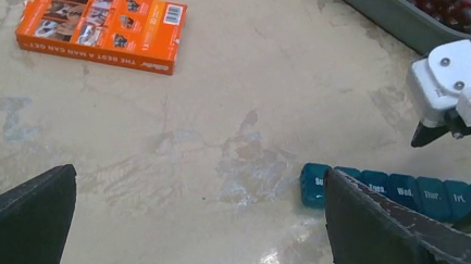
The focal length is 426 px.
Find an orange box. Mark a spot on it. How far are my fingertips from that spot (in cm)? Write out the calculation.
Where the fingertips would meet: at (197, 179), depth: about 14.8 cm
Orange box: at (100, 25), depth: about 47.8 cm
Ahead = object depth - fingertip depth = 47.8 - 14.8 = 33.0 cm
Right of the fingertips: about -12.8 cm
Down from the fingertips: about -12.0 cm
Distance = sqrt(ahead^2 + right^2 + down^2) = sqrt(33.0^2 + (-12.8)^2 + (-12.0)^2) = 37.4 cm
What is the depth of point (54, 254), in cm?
12.9
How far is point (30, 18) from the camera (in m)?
0.469
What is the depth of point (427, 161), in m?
0.462
